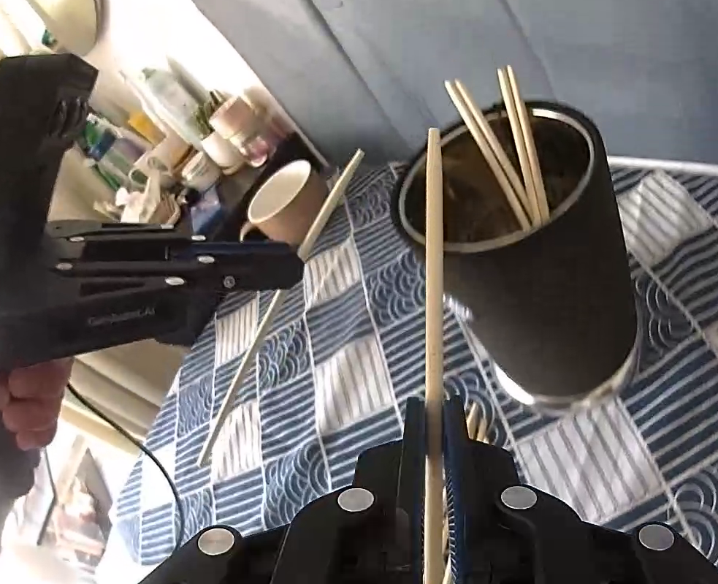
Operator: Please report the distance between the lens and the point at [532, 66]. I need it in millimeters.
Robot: 315 mm or so.
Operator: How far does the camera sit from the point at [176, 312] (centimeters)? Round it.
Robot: Somewhere near 15 cm.
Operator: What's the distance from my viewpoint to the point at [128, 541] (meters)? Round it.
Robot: Looks like 0.44 m.
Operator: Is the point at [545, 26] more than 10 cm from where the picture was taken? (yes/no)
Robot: yes
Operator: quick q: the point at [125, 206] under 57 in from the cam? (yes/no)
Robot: yes
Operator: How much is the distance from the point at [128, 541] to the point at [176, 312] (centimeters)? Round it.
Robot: 47 cm
